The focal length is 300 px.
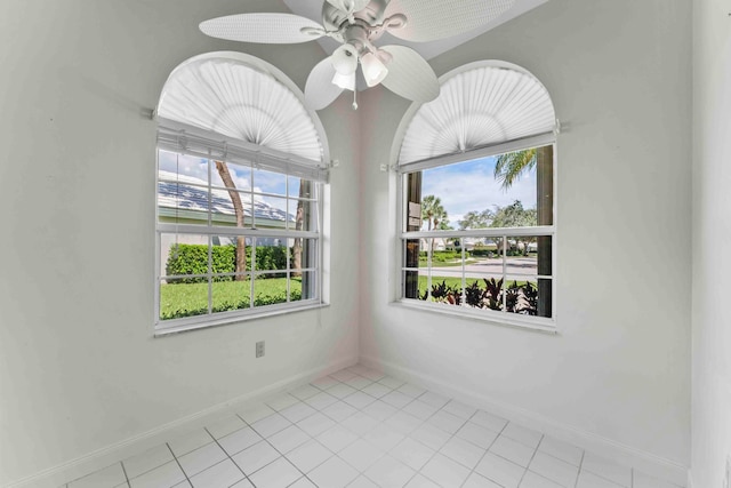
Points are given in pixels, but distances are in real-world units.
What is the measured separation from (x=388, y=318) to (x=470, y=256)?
3.23 ft

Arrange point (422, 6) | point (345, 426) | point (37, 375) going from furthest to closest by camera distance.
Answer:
1. point (345, 426)
2. point (37, 375)
3. point (422, 6)

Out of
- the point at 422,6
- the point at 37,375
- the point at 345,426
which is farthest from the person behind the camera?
the point at 345,426

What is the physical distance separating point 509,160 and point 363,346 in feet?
7.31

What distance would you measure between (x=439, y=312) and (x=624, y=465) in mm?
1384

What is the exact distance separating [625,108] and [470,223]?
1.19 m

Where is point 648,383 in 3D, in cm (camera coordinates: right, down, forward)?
(157, 77, 167)

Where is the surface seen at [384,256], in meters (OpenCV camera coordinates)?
(0.19, 0.12, 2.99)

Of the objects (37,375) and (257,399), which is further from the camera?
(257,399)

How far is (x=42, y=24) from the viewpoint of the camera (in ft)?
4.99

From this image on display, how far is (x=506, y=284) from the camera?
2.34 m

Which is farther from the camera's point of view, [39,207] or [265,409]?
[265,409]

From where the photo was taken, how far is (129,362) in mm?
1787

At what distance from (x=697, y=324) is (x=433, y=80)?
1756mm

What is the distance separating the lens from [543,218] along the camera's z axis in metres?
2.18

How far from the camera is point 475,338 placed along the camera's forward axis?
2352mm

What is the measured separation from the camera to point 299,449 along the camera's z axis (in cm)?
186

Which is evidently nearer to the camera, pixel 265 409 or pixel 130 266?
pixel 130 266

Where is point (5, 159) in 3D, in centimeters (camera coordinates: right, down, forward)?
(-170, -40, 142)

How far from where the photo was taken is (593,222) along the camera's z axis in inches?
73.2

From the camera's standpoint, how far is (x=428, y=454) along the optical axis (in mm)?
1832

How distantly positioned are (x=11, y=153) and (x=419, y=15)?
1961 mm

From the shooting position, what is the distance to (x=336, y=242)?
2971mm
